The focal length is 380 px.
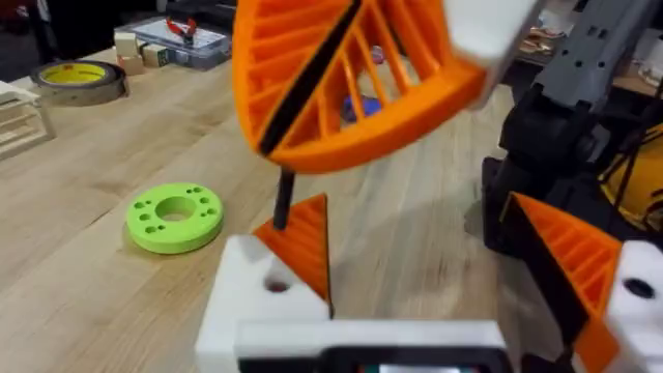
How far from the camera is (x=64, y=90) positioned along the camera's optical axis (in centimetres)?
51.4

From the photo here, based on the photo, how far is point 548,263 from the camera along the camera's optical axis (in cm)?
16.1

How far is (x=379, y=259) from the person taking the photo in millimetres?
383

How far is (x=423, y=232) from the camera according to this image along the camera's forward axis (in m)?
0.426

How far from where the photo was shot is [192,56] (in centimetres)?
66.9

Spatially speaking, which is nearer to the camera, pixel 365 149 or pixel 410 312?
pixel 365 149

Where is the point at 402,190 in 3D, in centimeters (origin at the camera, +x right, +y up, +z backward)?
(9.5, 0.0, -48.5)

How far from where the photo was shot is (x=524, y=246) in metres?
0.174

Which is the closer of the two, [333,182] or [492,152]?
[333,182]

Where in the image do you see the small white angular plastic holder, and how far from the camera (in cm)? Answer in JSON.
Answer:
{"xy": [259, 300], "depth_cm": 12.0}

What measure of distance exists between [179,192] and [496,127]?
55.3 cm

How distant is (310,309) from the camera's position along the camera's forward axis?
117 mm

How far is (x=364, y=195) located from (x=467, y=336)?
366 mm

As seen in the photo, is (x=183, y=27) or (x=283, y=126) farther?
(x=183, y=27)

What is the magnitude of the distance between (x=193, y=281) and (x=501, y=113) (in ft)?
2.142

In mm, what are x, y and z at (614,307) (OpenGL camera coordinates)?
(100, -41, -131)

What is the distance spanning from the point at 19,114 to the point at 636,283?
570mm

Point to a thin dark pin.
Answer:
(282, 197)

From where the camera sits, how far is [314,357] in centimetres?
10.2
